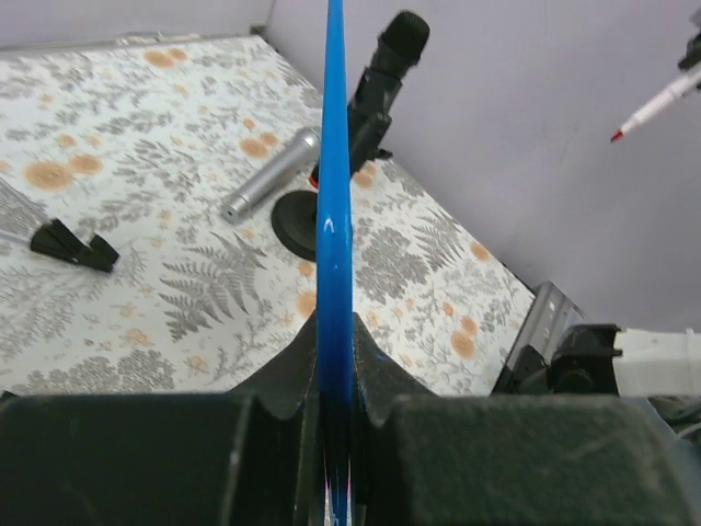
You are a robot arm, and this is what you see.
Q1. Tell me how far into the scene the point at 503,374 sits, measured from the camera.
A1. 59.1 cm

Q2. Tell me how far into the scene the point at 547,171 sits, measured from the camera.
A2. 69.4 cm

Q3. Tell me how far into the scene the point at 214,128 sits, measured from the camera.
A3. 60.4 cm

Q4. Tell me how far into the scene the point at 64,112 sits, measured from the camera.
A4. 49.8 cm

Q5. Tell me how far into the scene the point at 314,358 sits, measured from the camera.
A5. 10.0 cm

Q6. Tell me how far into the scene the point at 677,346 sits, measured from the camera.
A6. 43.3 cm

